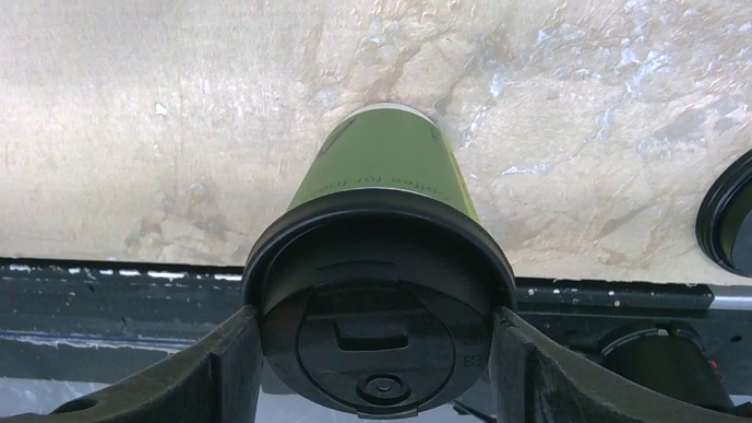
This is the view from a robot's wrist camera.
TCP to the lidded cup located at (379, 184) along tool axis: 23mm
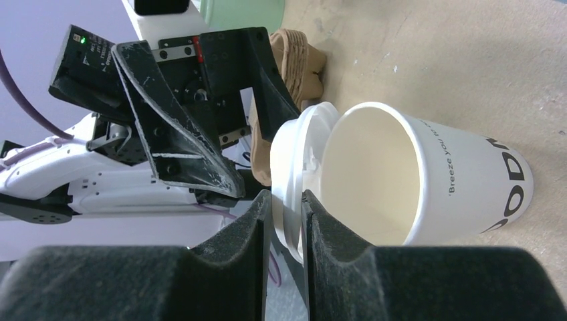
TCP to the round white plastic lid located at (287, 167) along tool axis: 6mm
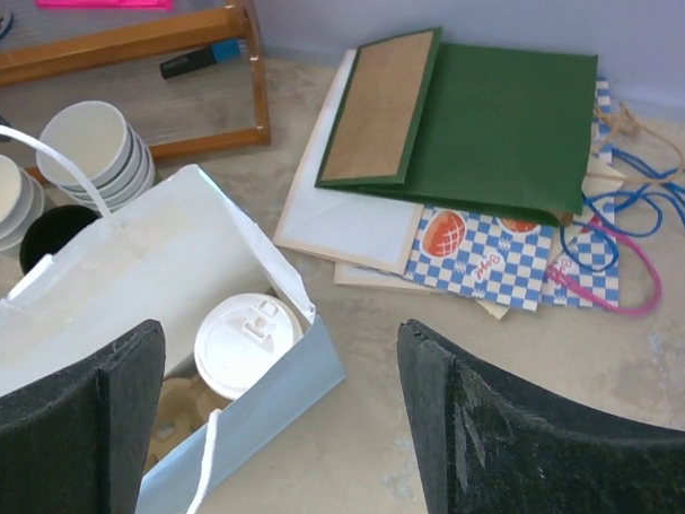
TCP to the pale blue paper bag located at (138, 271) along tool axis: 135mm
